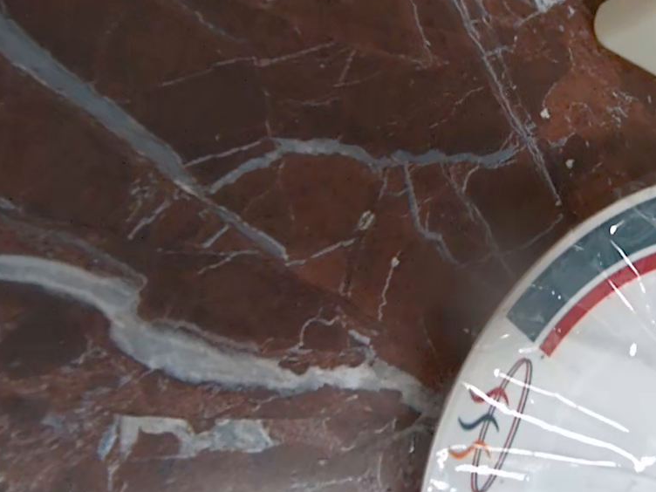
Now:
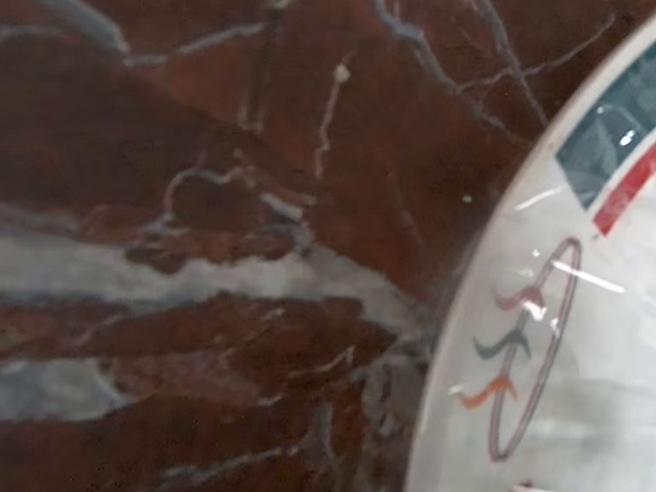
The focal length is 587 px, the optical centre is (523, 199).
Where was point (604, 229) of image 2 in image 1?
[548, 351]
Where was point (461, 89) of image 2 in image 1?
[464, 266]
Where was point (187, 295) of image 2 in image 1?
[308, 386]
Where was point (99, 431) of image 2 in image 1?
[259, 459]
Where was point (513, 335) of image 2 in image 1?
[486, 416]
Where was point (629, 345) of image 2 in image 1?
[568, 426]
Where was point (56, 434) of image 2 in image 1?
[239, 459]
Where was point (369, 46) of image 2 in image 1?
[410, 246]
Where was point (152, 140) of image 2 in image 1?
[296, 303]
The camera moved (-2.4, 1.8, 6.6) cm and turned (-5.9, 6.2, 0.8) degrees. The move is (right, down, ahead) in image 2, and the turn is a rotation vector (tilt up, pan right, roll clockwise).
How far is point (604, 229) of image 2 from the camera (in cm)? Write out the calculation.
Match in image 1: (548, 351)
Lens distortion: small, but non-square pixels can throw off triangulation
Depth ≈ 10.1 cm
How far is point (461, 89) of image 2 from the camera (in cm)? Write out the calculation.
Match in image 1: (464, 266)
Lens distortion: small, but non-square pixels can throw off triangulation
Depth ≈ 9.6 cm
